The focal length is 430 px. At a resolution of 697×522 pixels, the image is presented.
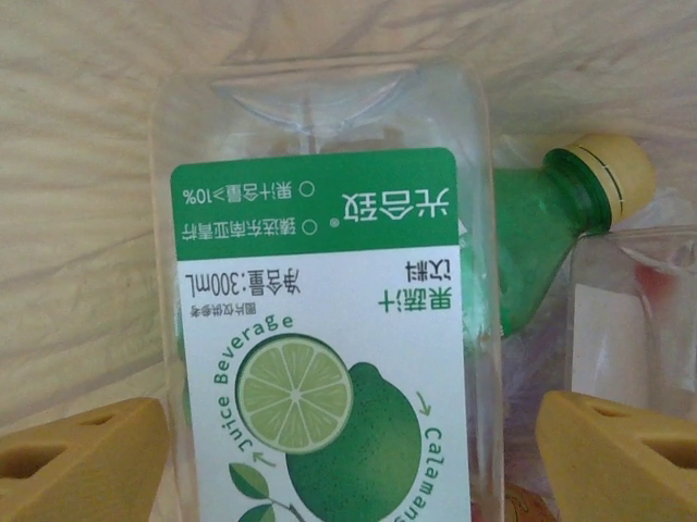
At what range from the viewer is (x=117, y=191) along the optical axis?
0.195 m

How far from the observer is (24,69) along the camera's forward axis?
8.10 inches

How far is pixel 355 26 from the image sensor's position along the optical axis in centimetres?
18.6

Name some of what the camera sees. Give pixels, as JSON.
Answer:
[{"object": "green bottle", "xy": [523, 271]}, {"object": "clear bottle", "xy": [327, 218]}]

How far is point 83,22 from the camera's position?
0.662 ft

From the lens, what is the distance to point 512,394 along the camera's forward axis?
184 millimetres

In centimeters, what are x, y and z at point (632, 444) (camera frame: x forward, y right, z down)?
(6.7, 4.6, 3.0)

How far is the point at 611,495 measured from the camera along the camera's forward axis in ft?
0.227

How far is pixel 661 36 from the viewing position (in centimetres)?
16.7

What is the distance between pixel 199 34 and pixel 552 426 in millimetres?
209

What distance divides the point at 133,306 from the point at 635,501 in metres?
0.199

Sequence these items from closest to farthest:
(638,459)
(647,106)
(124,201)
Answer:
1. (638,459)
2. (647,106)
3. (124,201)

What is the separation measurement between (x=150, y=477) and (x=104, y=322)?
138 millimetres

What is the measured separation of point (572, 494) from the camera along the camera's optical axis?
0.081m

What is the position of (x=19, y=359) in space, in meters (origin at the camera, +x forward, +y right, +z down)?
(0.211, -0.163, 0.051)

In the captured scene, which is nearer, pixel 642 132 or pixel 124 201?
pixel 642 132

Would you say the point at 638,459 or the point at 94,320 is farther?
the point at 94,320

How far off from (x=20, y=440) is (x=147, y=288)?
13.2 cm
